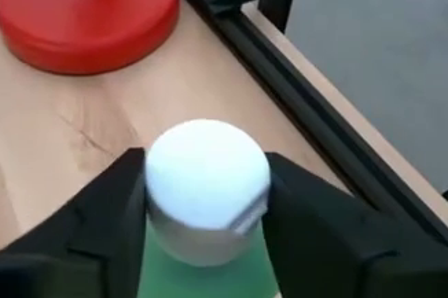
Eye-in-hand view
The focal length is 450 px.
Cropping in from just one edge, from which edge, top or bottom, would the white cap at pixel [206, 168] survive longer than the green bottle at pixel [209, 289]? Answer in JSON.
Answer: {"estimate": "bottom"}
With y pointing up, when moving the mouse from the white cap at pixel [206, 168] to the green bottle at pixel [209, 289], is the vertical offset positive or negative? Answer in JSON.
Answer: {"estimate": "negative"}
